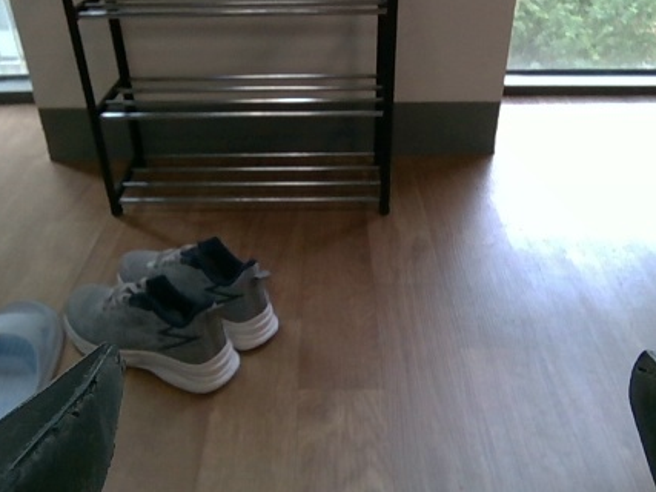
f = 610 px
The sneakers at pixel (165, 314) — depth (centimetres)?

72.5 cm

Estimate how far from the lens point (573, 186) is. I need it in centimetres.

120.9 cm

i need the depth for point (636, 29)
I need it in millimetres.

1611 mm

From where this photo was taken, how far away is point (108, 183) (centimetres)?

109.5 cm

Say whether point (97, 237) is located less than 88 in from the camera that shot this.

yes

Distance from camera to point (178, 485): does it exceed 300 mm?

yes

